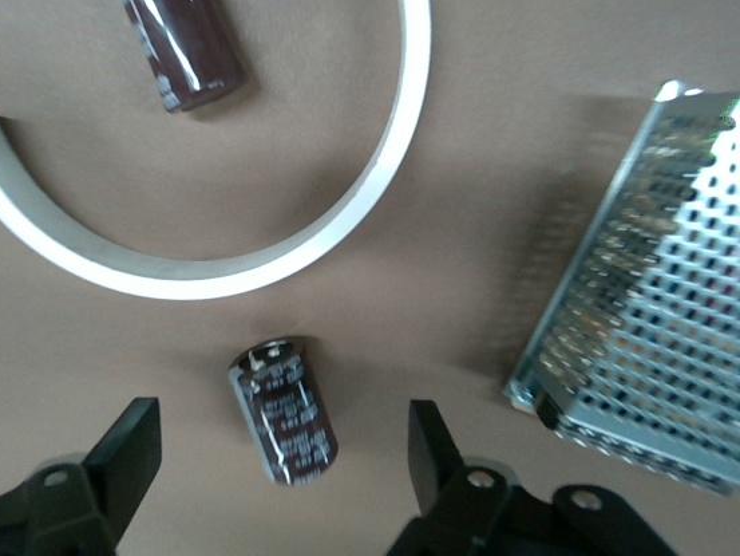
### The length of the small dark electrolytic capacitor is what?
A. 9.7 cm
B. 17.8 cm
C. 5.3 cm
C

### how wide the small dark electrolytic capacitor is?
A. 2.8 cm
B. 5.7 cm
A

### Now determine: the larger brown cylinder or the white curved clamp, which is farther from the camera?
A. the larger brown cylinder
B. the white curved clamp
B

### Find the depth of the small dark electrolytic capacitor.
A. 9.8 cm
B. 67.7 cm
C. 35.6 cm
D. 18.7 cm
D

### What is the direct line distance between the small dark electrolytic capacitor seen at x=285, y=411 and the white curved clamp seen at x=218, y=268?
A. 3.0 cm
B. 1.6 cm
C. 5.7 cm
D. 10.8 cm
C

